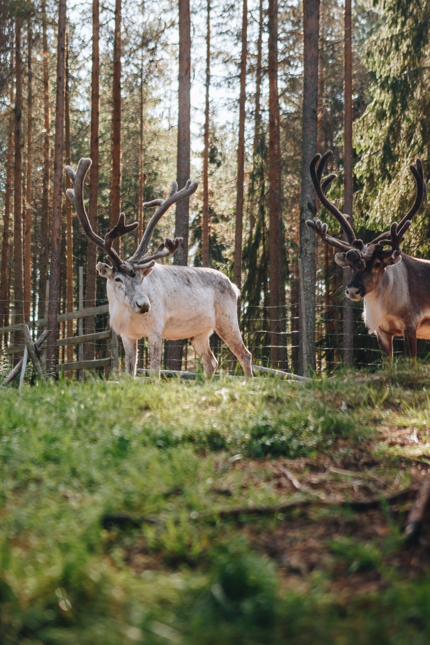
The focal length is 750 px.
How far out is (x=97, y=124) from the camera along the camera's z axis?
17.8 metres

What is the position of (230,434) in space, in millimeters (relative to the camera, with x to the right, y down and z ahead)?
(92, 695, 4751)

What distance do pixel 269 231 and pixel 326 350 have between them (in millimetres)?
3822

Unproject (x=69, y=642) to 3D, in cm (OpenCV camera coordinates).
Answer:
(-42, 92, 221)

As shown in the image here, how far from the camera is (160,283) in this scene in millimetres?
10362

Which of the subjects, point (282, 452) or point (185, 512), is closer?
point (185, 512)

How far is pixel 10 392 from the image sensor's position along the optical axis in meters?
6.79

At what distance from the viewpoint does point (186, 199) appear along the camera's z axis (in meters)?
14.9

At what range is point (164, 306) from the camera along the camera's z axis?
10.4 metres

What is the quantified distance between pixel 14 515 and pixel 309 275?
1145cm

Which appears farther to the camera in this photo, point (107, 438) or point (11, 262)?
point (11, 262)

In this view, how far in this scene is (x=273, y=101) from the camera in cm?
2037

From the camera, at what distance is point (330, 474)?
4.06m

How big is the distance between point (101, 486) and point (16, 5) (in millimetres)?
17172

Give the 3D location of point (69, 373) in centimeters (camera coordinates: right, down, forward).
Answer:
(-391, 136, 2015)

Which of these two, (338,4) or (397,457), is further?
(338,4)

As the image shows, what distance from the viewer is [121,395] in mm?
6112

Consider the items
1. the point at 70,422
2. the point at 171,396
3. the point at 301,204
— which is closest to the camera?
the point at 70,422

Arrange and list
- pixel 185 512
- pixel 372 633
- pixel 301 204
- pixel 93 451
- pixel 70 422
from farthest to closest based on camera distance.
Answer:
1. pixel 301 204
2. pixel 70 422
3. pixel 93 451
4. pixel 185 512
5. pixel 372 633

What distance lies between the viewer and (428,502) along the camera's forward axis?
327cm

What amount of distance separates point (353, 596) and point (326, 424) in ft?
8.25

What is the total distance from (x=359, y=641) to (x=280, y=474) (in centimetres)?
190

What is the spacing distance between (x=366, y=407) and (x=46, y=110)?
73.9ft
